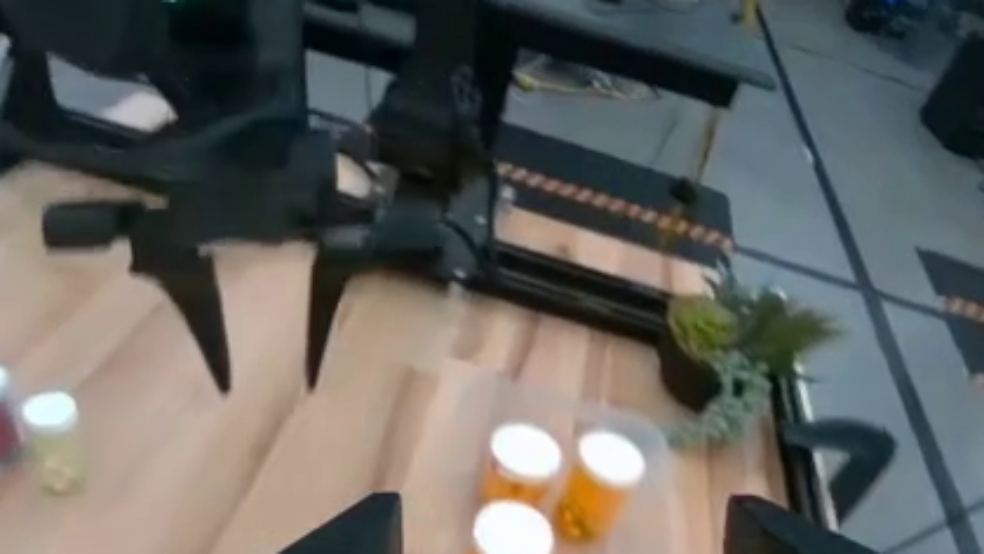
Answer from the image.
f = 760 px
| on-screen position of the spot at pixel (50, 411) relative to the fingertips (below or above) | above |
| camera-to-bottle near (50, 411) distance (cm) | 42.2 |
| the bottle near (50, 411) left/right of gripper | left |
